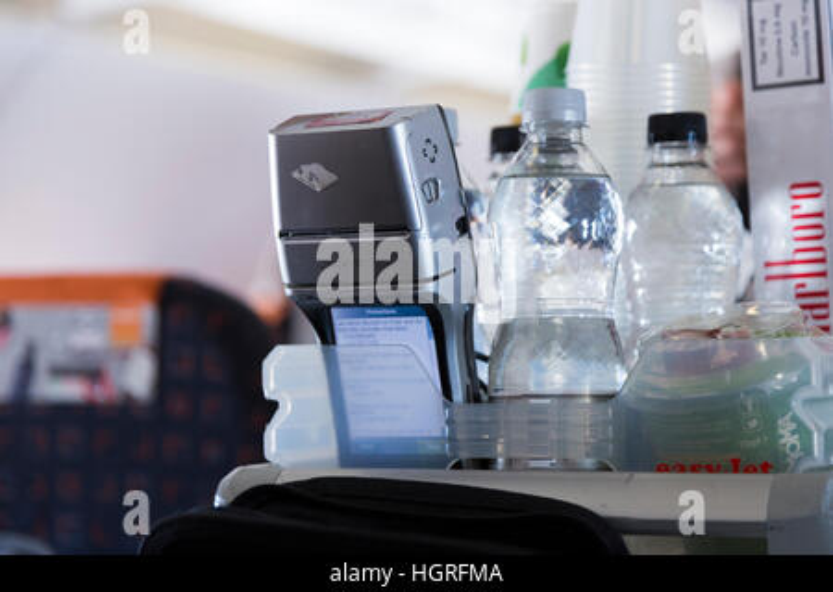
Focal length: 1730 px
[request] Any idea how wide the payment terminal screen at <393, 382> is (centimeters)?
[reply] ~4.6 centimeters
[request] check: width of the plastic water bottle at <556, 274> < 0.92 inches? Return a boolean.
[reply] False
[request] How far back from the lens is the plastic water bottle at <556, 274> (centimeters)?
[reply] ~89.0 centimeters
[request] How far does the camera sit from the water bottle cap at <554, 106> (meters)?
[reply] ~0.817 meters
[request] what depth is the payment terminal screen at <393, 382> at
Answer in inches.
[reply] ~31.9 inches
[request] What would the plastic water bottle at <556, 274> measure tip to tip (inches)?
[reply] ~7.4 inches
